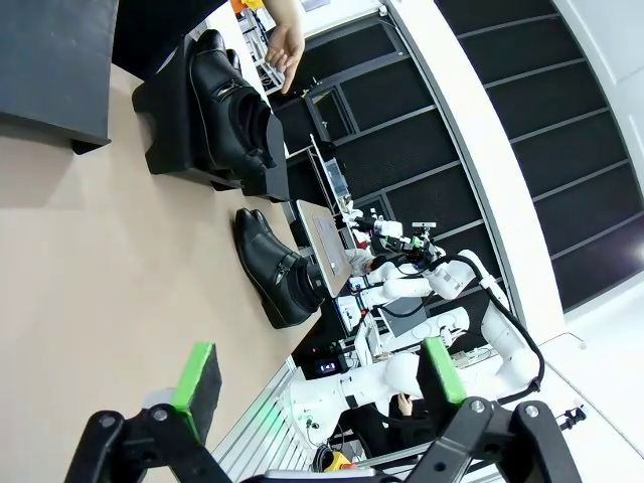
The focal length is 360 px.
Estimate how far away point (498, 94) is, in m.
4.15
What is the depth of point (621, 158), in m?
3.69
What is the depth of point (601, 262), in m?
3.84
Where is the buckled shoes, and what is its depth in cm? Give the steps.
Pixel: (271, 271)
Endpoints: (249, 211), (303, 320)
Span in pixels = √((303 − 249)² + (320 − 211)²) = 122 px
Real span ≈ 25.7 cm
Depth = focal length × real span / span in pixels = 360 × 25.7 / 122 = 75.8 cm
